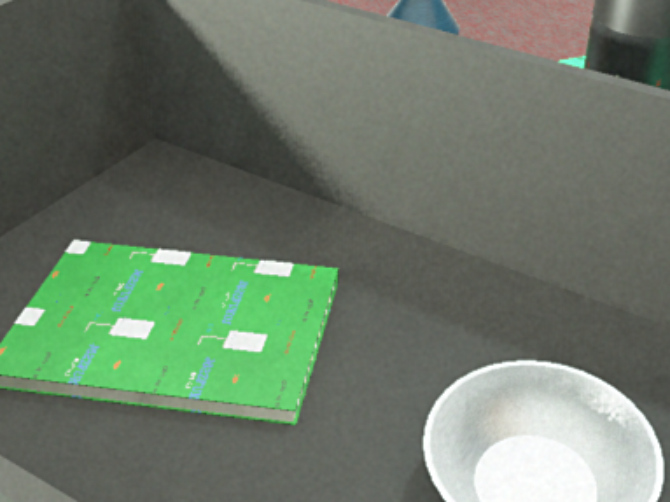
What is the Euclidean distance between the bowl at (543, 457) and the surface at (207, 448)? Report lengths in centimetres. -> 19.5
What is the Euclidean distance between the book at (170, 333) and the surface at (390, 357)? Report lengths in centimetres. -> 14.3
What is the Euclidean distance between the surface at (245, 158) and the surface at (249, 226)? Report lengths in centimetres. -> 7.9
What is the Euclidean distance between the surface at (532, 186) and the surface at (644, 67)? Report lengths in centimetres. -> 13.5
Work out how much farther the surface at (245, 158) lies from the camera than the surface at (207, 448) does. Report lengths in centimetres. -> 22.0
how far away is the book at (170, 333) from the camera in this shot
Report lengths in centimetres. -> 58.7
